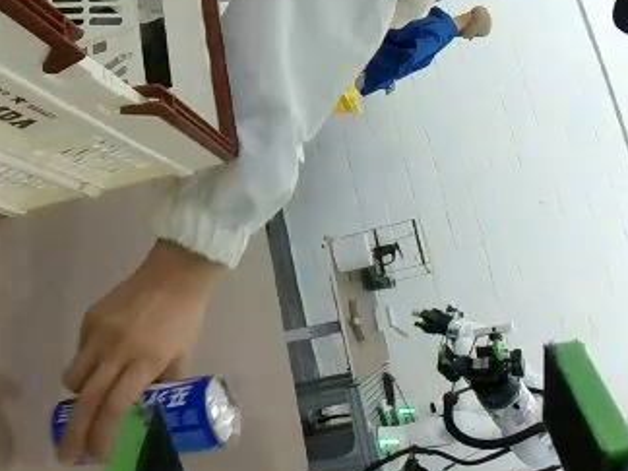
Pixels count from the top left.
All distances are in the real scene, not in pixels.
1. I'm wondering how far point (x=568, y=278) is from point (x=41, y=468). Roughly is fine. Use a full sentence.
Between point (x=41, y=468) and point (x=568, y=278), the distance is 413 cm.
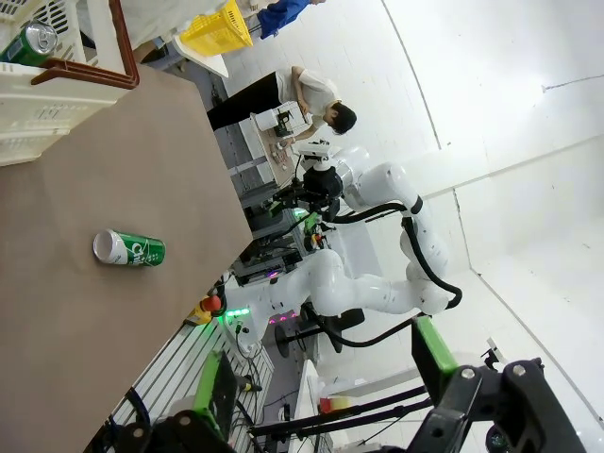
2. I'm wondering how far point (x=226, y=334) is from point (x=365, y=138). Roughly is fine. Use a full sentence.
Between point (x=365, y=138) and point (x=226, y=334), the distance is 360 cm.
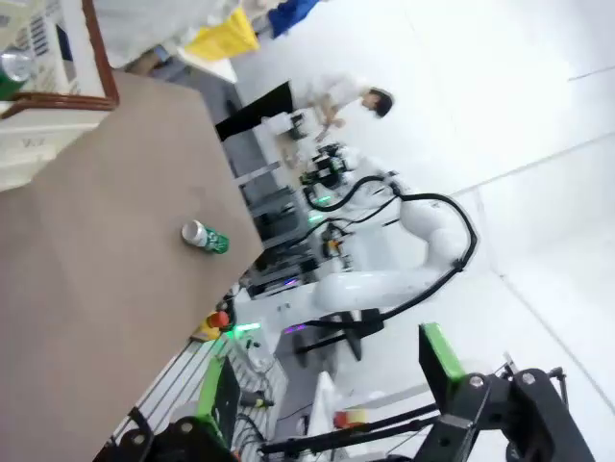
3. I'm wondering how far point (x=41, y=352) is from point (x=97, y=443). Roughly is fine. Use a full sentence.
Between point (x=97, y=443) and point (x=41, y=352), the distance is 14 cm.
